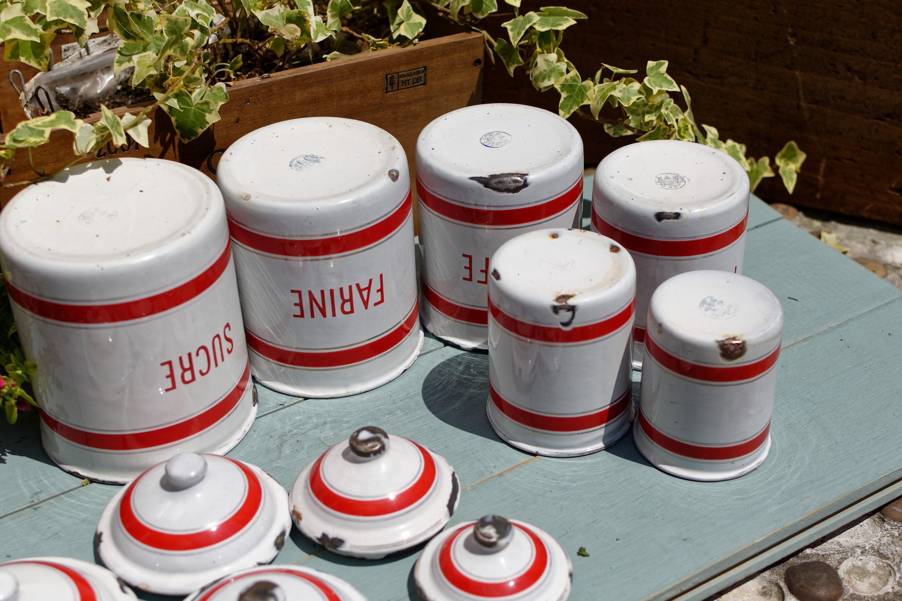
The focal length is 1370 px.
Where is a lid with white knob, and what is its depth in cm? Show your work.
Location: (193, 523)
Opposite edges: (98, 547), (287, 500)
Size in pixels = √((287 - 98)² + (547 - 500)²) = 195 px
Physical size ≈ 12.6 cm
Depth = focal length · physical size / size in pixels = 1370 · 12.6 / 195 = 88.5 cm
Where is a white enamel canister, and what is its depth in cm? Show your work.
Location: (322, 256)
Opposite edges: (306, 120), (341, 394)
Size in pixels = √((341 - 306)² + (394 - 120)²) = 276 px
Physical size ≈ 20.0 cm
Depth = focal length · physical size / size in pixels = 1370 · 20.0 / 276 = 99.3 cm
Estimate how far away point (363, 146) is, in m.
1.01
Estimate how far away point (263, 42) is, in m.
1.18
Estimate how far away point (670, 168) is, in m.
1.04
